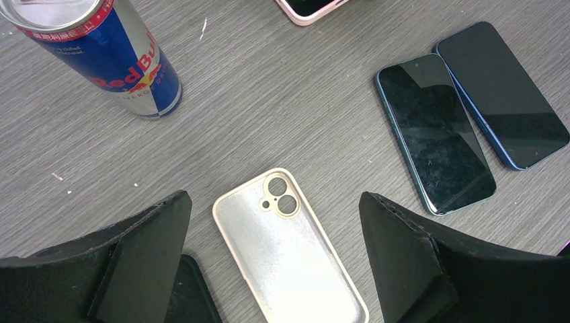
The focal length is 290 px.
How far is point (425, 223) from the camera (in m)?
0.10
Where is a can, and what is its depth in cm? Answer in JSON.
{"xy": [93, 33], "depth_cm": 14.5}
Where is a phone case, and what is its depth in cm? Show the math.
Pixel: (292, 268)
Edge pixels: (248, 284), (328, 240)
Size in pixels = sqrt((328 - 248)^2 + (284 - 240)^2) = 91 px
True size: about 7.8 cm
Distance from the camera = focal length * true size / size in pixels = 290 * 7.8 / 91 = 24.9 cm
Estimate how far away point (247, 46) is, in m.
0.28
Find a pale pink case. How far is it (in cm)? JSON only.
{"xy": [302, 20], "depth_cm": 28.1}
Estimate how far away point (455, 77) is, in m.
0.28
